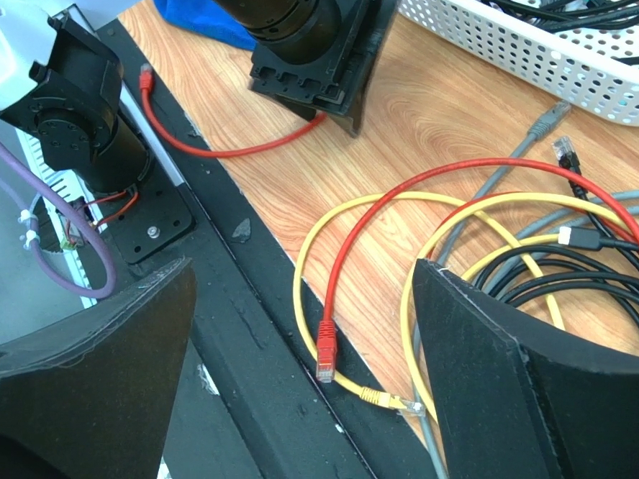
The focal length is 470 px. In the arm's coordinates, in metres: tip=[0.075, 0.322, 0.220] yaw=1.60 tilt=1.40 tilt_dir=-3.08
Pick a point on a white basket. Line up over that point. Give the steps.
White basket: at (637, 97)
Where the gripper would land: (363, 383)
Offset right in the image: about 0.212 m
Offset up in the image: about 0.177 m
Image right, in the arm's axes = (cos(yaw), sin(yaw)) = (cos(1.60), sin(1.60)) = (-0.029, 1.000)
Image up, in the arm's axes = (-sin(yaw), cos(yaw)) = (-1.000, -0.029)
Move = offset right * image right + offset up * image up = 0.212 * (-0.029, 1.000) + 0.177 * (-1.000, -0.029) = (-0.183, 0.207) m
Target = tip + move = (0.075, 0.322) + (-0.183, 0.207) = (-0.108, 0.529) m
Length of the move = sqrt((-0.183)^2 + 0.207^2) = 0.276 m
Lined up before moving (within 0.02 m)? 0.276 >= 0.02, so no
